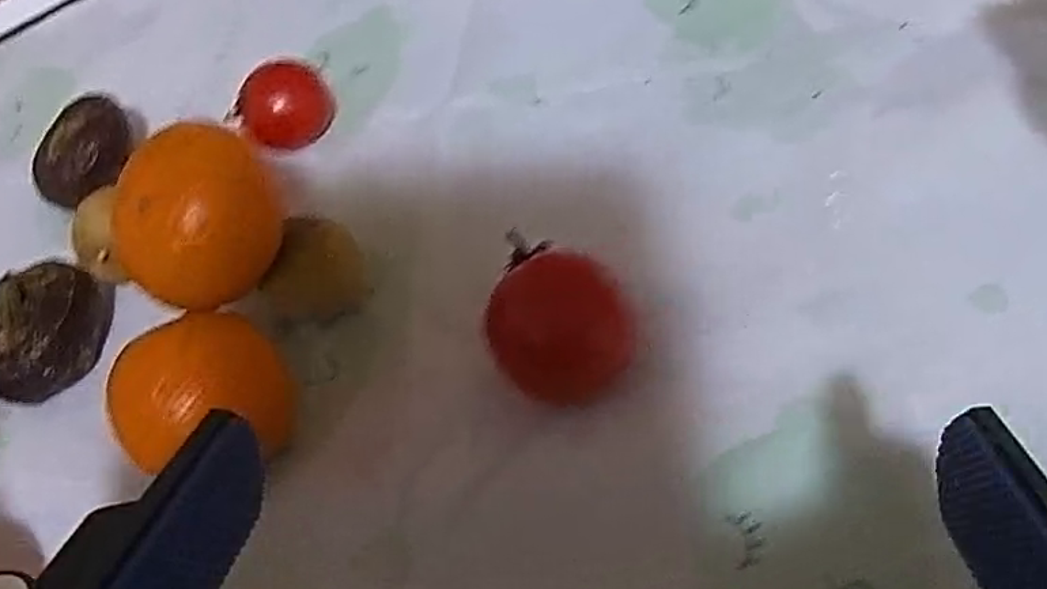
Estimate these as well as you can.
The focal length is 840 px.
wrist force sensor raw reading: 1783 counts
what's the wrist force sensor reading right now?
The wrist force sensor reads 1783 counts.
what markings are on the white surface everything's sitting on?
pale green patches and small dark marks
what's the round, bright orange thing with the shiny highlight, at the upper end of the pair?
an orange
How wide does the lone tomato at (560, 324) measure? Answer in centimetres.
About 2.9cm
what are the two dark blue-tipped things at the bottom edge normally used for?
gripping and picking things up
